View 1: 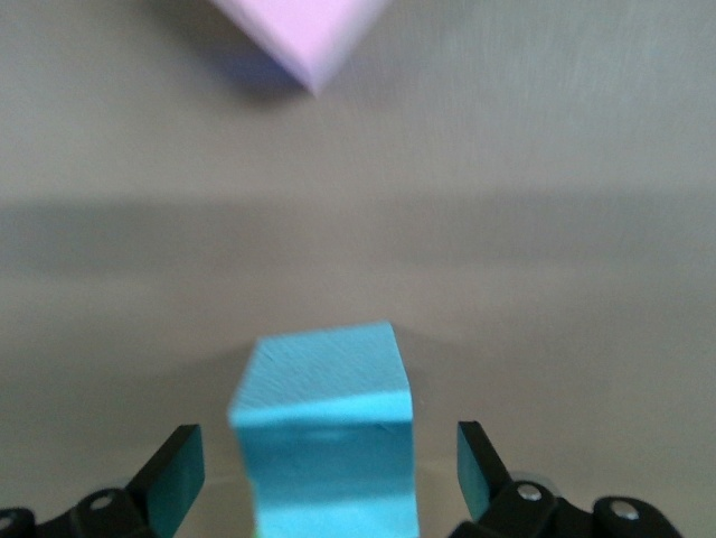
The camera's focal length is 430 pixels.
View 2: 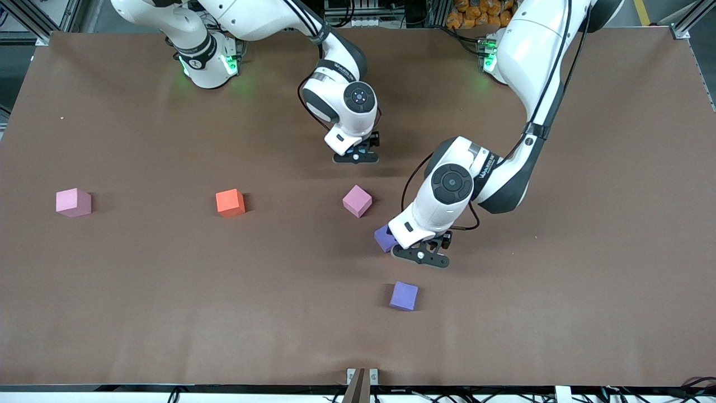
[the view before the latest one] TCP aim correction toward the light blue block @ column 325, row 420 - Left by 0.0 cm, then up by 1.9 cm.
